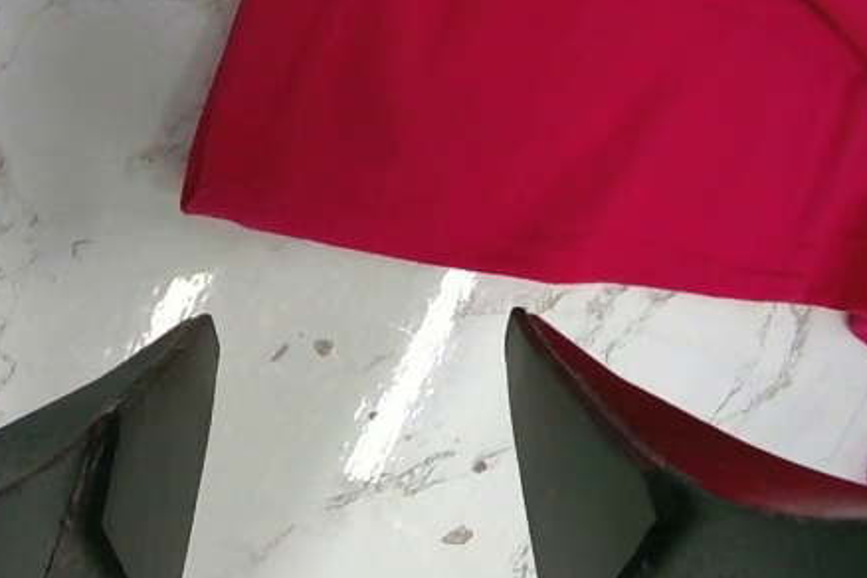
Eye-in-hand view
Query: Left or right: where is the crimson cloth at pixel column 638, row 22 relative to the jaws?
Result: Right.
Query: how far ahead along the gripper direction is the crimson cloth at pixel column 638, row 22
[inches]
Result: 3.8 in.
